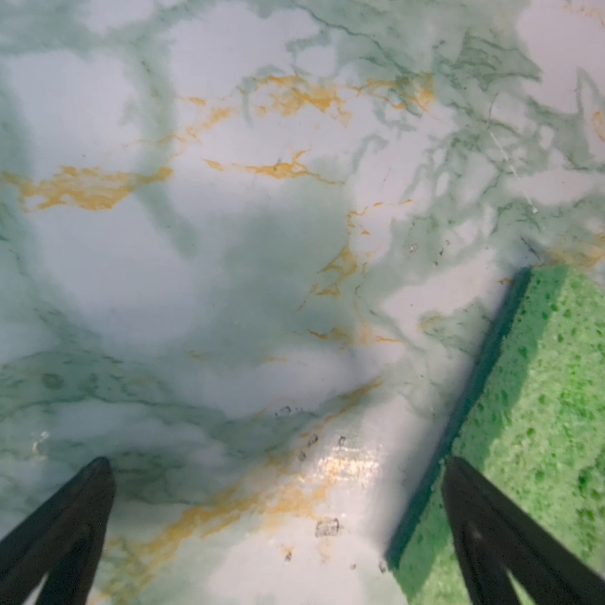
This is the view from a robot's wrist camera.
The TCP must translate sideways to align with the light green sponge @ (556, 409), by 0.095 metres right.
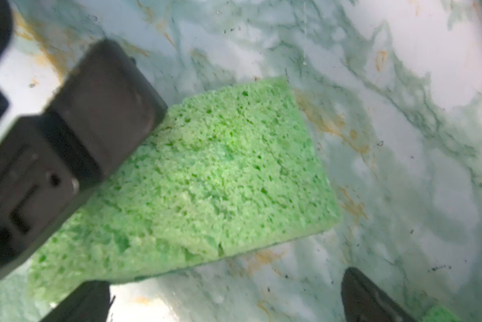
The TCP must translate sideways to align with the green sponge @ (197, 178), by 0.011 metres left.
